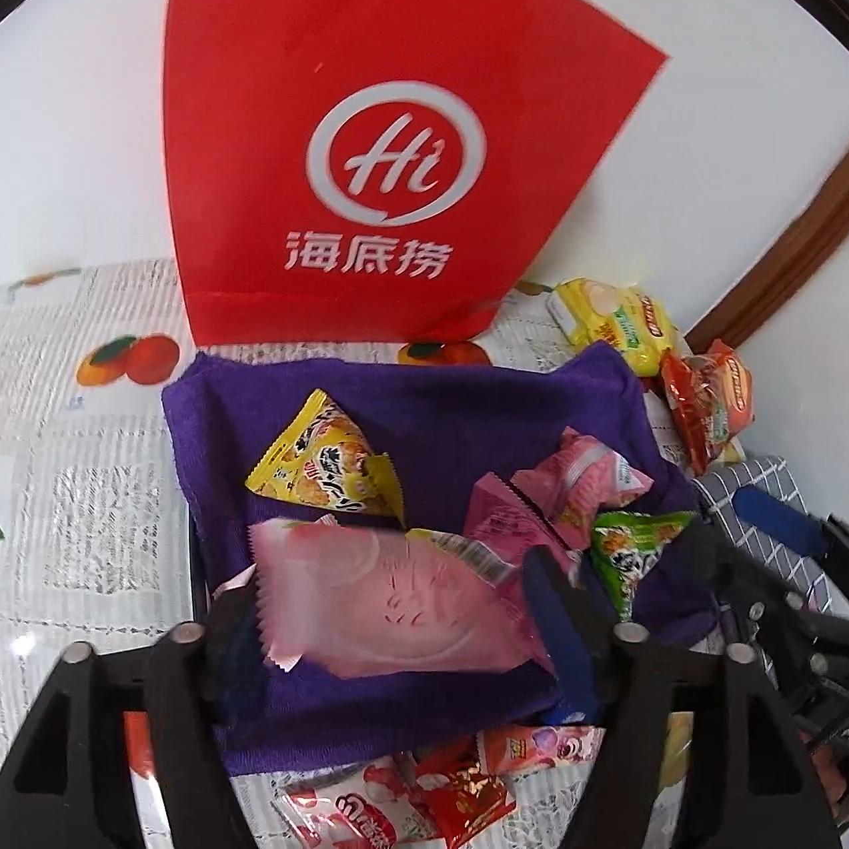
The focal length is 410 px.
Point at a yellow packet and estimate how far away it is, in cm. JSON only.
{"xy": [330, 469], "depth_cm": 19.1}
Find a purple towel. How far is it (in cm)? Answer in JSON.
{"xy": [456, 409], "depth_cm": 27.2}
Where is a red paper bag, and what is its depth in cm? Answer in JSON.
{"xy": [368, 163], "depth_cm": 15.9}
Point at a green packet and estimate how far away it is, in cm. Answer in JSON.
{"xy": [635, 554], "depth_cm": 20.1}
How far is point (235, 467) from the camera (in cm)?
21.3
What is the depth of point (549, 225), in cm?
21.3
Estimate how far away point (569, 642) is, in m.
0.077
